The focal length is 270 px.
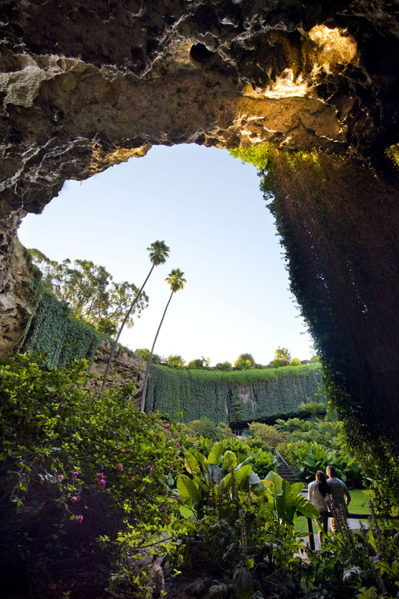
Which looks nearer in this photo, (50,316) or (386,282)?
(386,282)

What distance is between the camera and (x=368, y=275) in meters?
4.58

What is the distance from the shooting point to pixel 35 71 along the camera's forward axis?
14.0 feet

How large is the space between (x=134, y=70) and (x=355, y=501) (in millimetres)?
11484

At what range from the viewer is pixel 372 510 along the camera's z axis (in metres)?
3.02

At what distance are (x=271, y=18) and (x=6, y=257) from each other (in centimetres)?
621

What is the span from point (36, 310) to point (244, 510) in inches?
410

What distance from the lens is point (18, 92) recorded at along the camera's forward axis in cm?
445

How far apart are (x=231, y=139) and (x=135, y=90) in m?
2.17

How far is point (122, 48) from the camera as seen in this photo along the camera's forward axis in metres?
3.79

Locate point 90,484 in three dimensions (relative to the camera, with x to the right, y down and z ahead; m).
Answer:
(-1.44, 2.46, 3.57)

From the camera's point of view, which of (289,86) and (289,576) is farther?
(289,86)

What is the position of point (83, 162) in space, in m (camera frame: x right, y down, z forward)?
(-2.57, -3.04, 5.97)

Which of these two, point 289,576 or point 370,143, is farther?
point 370,143

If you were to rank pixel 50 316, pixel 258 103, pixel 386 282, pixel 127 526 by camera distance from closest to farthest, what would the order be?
1. pixel 127 526
2. pixel 386 282
3. pixel 258 103
4. pixel 50 316

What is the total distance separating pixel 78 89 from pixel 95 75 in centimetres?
40

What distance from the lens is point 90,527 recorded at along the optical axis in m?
3.71

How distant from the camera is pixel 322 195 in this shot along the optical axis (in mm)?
5422

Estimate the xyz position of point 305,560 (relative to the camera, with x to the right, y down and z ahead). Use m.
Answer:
(1.68, 4.15, 4.27)

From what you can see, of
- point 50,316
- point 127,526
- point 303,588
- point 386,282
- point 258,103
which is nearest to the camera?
point 303,588

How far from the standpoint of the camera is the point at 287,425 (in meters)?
23.0

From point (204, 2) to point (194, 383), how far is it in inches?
980

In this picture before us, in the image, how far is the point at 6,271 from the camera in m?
6.30
